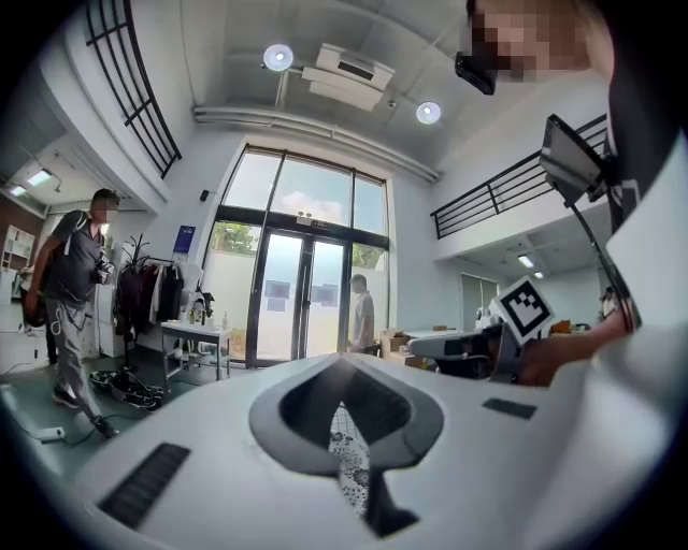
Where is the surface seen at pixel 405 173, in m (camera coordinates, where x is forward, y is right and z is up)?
(3.713, 1.706, 2.720)

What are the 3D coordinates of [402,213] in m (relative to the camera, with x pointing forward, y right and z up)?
(3.465, 1.408, 1.446)

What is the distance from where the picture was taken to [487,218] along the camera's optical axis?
93.75 inches

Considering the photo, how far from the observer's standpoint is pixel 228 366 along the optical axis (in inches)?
61.49

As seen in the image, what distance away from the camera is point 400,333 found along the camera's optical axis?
104.38 inches

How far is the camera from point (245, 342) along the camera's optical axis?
2324 millimetres

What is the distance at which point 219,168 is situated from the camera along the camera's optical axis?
2261 mm

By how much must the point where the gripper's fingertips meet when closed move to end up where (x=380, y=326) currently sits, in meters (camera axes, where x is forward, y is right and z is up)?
(3.013, 0.766, -0.955)

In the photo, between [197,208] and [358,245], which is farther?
[358,245]

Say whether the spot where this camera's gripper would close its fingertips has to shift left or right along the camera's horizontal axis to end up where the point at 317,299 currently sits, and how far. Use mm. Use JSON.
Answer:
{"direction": "left", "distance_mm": 429}

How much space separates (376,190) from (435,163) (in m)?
1.957

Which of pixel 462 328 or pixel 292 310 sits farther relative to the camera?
pixel 462 328

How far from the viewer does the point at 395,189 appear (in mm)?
3543

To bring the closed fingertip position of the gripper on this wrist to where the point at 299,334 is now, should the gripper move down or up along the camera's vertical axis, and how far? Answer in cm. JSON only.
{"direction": "down", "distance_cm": 95.2}

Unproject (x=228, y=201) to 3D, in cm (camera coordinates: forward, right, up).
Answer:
(257.7, -215.9, 143.0)

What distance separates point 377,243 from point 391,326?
1.735 meters

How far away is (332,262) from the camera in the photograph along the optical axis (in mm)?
3041

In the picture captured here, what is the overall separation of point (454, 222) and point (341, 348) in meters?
3.711

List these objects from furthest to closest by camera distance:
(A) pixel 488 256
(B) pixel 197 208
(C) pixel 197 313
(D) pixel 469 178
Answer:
(A) pixel 488 256, (D) pixel 469 178, (B) pixel 197 208, (C) pixel 197 313

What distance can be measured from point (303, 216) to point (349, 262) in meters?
1.247

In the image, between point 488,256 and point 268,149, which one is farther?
point 488,256

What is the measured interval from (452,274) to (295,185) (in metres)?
4.293

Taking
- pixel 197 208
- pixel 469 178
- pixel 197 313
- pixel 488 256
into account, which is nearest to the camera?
pixel 197 313

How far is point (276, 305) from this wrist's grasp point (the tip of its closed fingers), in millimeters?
2754

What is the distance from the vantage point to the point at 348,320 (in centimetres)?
290.4

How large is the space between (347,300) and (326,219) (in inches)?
64.84

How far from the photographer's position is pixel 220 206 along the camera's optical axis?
2.443 metres
